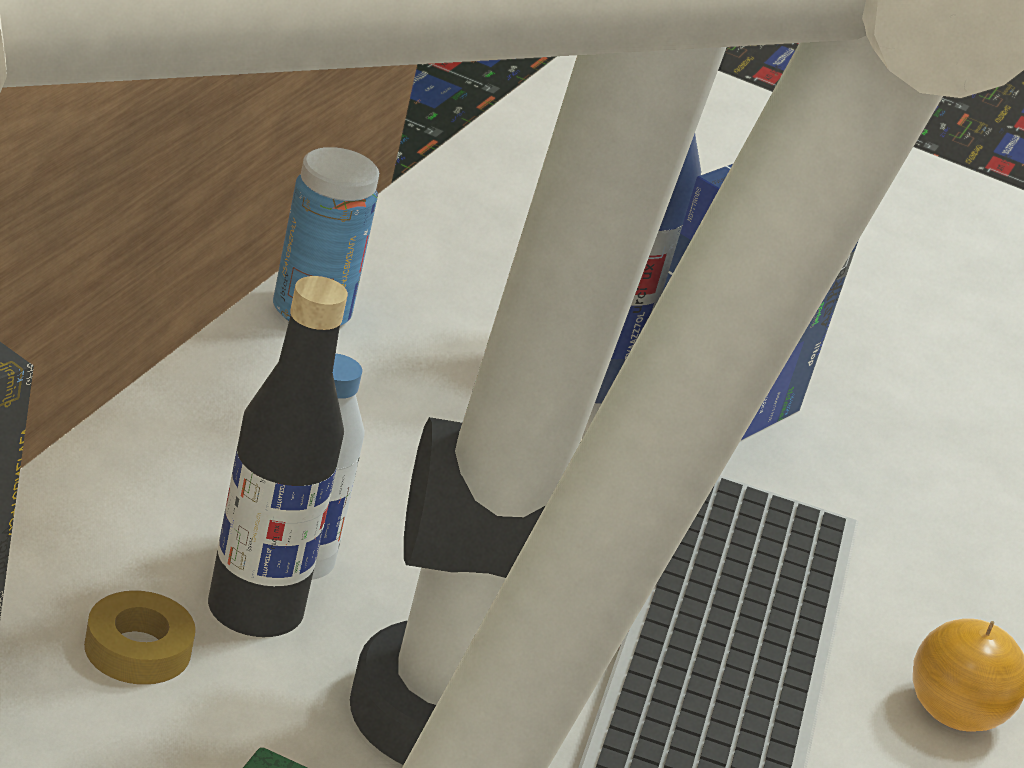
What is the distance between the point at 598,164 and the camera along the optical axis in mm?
1072

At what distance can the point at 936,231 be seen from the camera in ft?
6.841

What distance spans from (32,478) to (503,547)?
38.0 cm

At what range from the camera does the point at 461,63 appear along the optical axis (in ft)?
12.945

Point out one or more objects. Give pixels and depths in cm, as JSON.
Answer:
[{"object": "jar", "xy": [328, 224], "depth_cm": 165.7}]

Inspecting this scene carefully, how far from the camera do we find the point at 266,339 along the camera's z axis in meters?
1.686

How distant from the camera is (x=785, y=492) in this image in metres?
1.669

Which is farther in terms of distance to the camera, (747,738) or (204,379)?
(204,379)

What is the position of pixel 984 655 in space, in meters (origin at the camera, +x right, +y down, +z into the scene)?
(0.295, 0.170, 1.444)

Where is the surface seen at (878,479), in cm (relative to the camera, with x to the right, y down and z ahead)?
(27.1, 7.1, 171.2)

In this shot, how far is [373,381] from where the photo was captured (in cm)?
167.1

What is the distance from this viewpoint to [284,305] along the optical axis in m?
1.703

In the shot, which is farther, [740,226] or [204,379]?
[204,379]

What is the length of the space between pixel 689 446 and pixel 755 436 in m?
0.850

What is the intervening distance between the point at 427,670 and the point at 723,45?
0.614m

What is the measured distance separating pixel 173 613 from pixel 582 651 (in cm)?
50.2

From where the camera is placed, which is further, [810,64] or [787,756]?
[787,756]

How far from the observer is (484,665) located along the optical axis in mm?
947
